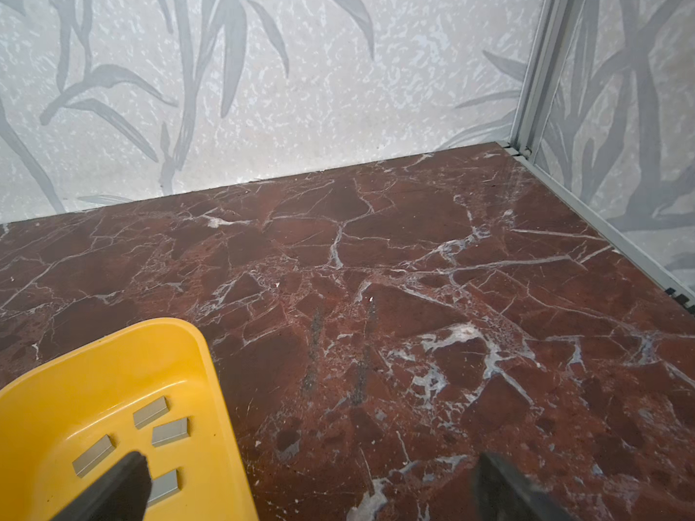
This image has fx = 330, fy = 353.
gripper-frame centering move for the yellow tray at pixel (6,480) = 20.2cm left, 12.6cm down
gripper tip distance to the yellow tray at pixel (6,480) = 25.2cm
